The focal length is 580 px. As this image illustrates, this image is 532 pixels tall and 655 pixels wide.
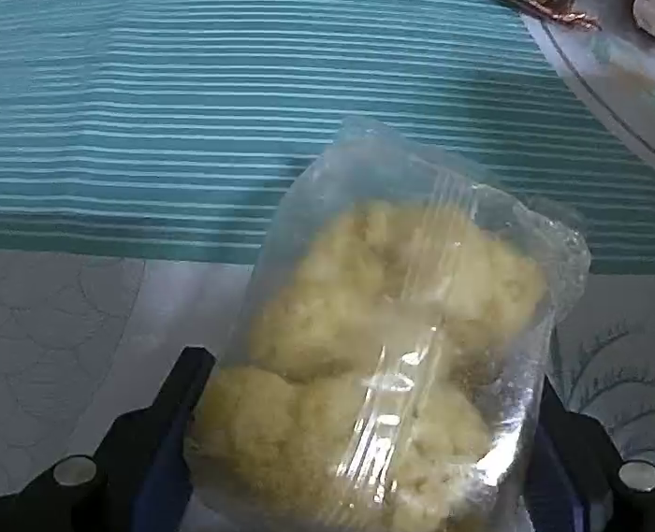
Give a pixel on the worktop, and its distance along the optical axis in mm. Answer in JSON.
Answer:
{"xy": [93, 51], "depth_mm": 169}

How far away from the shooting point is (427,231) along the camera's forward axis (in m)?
0.106

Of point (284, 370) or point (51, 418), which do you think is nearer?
point (284, 370)

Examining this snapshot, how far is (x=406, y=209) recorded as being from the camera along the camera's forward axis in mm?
108

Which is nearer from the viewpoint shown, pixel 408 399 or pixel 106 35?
pixel 408 399

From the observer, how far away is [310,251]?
10.4 cm

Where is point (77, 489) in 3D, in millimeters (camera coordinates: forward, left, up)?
(72, 36, -32)

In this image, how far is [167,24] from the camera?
0.578ft

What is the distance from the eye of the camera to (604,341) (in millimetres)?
135

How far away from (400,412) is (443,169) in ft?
0.160

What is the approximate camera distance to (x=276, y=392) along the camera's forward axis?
0.094m

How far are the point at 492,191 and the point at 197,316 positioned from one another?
0.073 meters

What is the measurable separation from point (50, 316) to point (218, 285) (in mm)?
44

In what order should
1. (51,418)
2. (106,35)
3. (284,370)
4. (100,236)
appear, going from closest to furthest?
(284,370), (51,418), (100,236), (106,35)

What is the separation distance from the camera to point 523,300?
0.104m

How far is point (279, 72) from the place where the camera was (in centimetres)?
16.8

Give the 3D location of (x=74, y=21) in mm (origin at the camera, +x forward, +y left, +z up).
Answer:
(177, 91, 85)

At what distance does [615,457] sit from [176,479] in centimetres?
7.1
